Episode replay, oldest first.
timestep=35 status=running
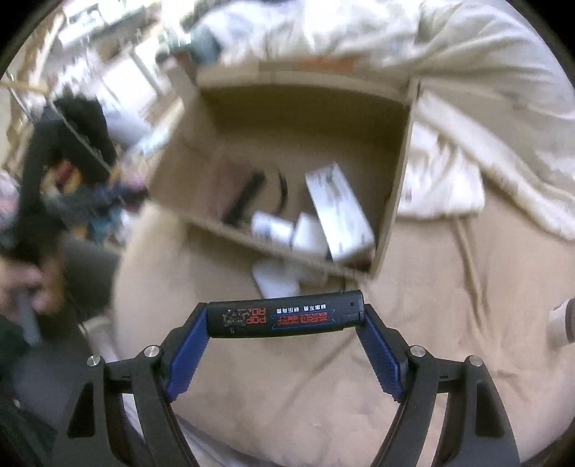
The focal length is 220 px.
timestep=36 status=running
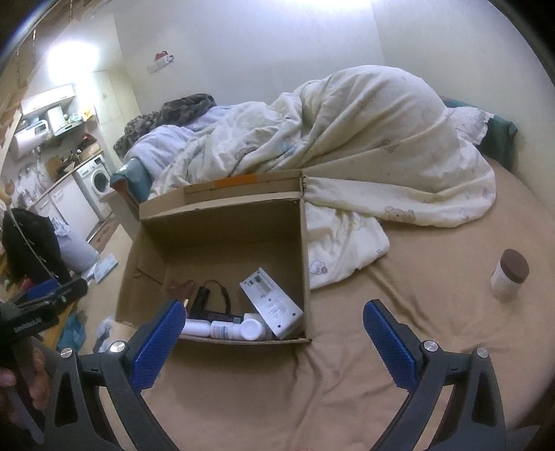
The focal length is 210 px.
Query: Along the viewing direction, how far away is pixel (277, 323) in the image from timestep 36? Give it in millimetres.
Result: I'd say 247 millimeters.
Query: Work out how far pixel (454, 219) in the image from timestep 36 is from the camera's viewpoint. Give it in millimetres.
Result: 329 millimeters from the camera.
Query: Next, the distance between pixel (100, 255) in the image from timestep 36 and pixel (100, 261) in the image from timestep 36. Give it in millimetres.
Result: The distance is about 158 millimeters.
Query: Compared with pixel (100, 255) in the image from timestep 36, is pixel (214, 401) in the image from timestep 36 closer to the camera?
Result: Yes.
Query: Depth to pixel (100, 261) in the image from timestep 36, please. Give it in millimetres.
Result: The camera is 1424 millimeters from pixel (100, 261) in the image from timestep 36.
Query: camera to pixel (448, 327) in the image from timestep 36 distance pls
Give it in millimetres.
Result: 213 millimeters from the camera.
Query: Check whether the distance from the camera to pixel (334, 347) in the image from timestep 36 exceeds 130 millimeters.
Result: Yes.
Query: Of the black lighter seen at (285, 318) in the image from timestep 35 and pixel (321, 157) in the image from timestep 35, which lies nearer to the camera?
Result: The black lighter seen at (285, 318) in the image from timestep 35.
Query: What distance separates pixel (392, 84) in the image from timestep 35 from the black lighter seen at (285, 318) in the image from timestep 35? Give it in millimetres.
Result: About 392 millimeters.
